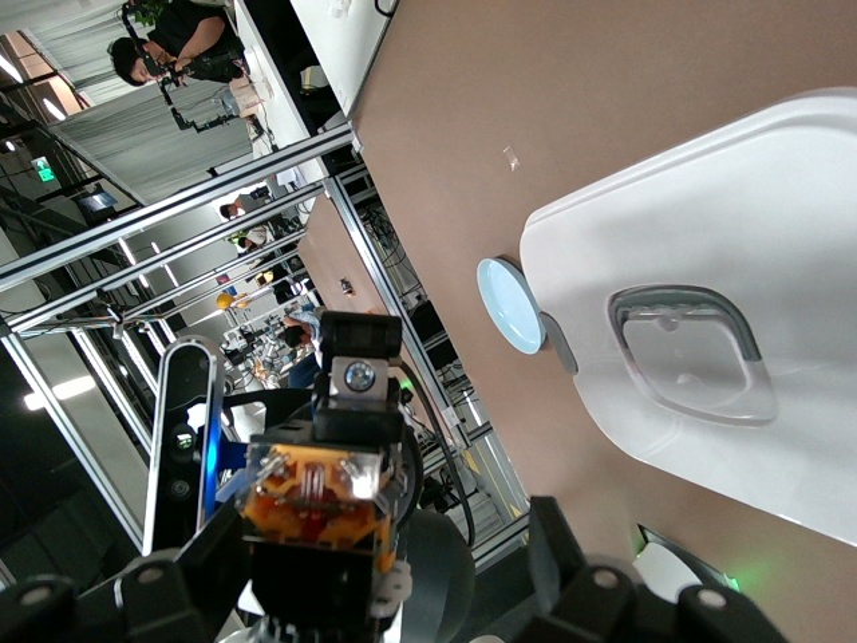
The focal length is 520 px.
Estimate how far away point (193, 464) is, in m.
0.242
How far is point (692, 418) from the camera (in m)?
0.355
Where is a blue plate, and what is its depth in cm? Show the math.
Location: (506, 298)
Edges: (489, 258), (533, 353)
Apparent size = sqrt((533 - 489)**2 + (353 - 258)**2) = 105 px
True size ~ 17.9 cm
Distance = focal length * true size / apparent size = 520 * 17.9 / 105 = 88.6 cm
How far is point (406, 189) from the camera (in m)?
1.140
